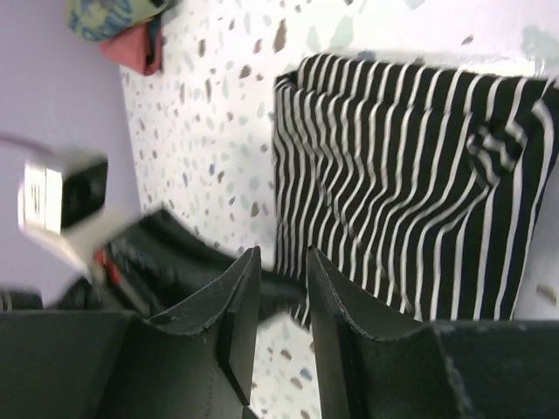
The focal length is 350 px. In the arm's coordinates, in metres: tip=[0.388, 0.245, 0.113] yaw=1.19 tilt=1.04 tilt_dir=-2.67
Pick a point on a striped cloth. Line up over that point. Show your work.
Striped cloth: pixel (414, 168)
Spot straight below the gripper: (403, 221)
Offset right in the picture ~ 0.005 m
Offset up in the picture ~ 0.031 m
Picture right, in the arm's axes = (cos(yaw), sin(yaw)) = (cos(1.19), sin(1.19)) = (0.372, 0.928)
Picture up, in the arm's axes = (-sin(yaw), cos(yaw)) = (-0.928, 0.372)
Move = offset right * picture right + offset up * picture up = 0.005 * (0.372, 0.928) + 0.031 * (-0.928, 0.372) = (-0.027, 0.016) m
New position = tip + move = (0.388, 0.245) + (-0.027, 0.016) = (0.361, 0.261) m
Distance to move = sqrt((-0.027)**2 + 0.016**2) = 0.031 m
Lined up to begin with (within 0.02 m)? 0.031 >= 0.02, so no
